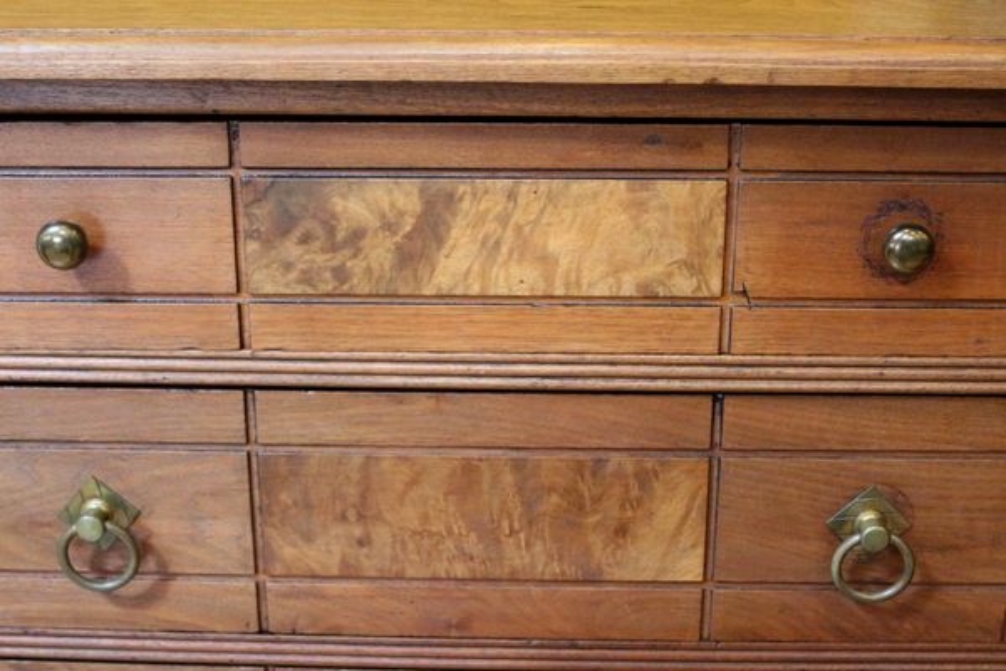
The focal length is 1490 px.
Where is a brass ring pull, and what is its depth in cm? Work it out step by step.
Pixel: (872, 544)
Opposite edges: (871, 510), (874, 603)
Size in the image = sqrt((874 - 871)^2 + (603 - 510)^2) = 93 px
Physical size ≈ 4.9 cm
Distance = focal length * physical size / size in the image = 1490 * 4.9 / 93 = 78.5 cm
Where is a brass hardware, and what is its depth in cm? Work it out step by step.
Pixel: (98, 530)
Opposite edges: (93, 477), (101, 591)
Size in the image = sqrt((101 - 93)^2 + (591 - 477)^2) = 114 px
Physical size ≈ 6.2 cm
Distance = focal length * physical size / size in the image = 1490 * 6.2 / 114 = 81.0 cm
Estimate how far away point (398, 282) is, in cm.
77.4
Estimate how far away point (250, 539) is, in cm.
81.8
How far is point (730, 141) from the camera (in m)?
0.752
